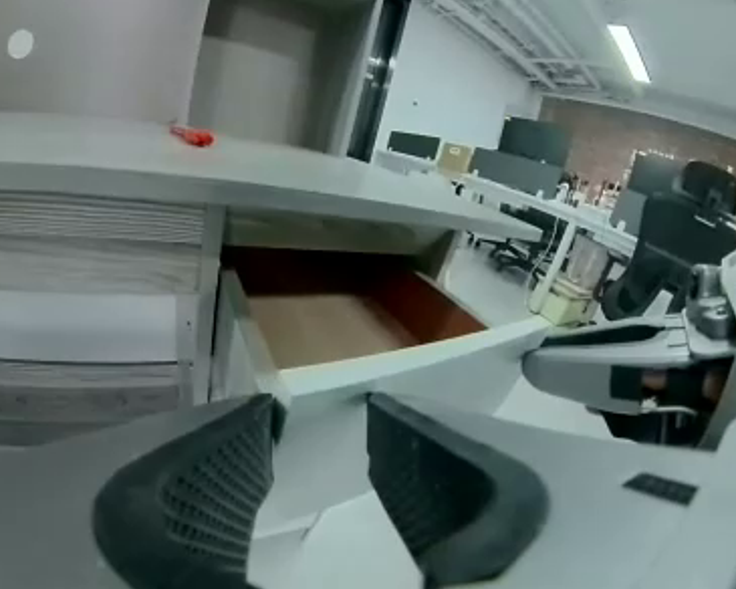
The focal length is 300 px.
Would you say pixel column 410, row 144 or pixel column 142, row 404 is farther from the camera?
pixel column 410, row 144
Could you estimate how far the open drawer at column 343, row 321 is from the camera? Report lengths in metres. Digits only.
0.260
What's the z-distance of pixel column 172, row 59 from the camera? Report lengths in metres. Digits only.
0.334
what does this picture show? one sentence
Robot gripper fingers in front of a pulled-out drawer in a light-coloured cabinet, with an office in the background.
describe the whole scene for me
A wrist camera view of an office, with a pair of dark ribbed gripper fingers in front of an open, empty-looking drawer under a pale countertop. A small red item lies on the countertop, and part of another robot arm or gripper comes in from the right. Behind are desks with dark dividers, office chairs and a brick wall.
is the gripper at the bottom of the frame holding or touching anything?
It isn't clearly holding anything; its fingers are apart near the drawer front, and I can't tell if they touch it.
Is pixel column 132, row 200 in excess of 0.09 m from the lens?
Yes.
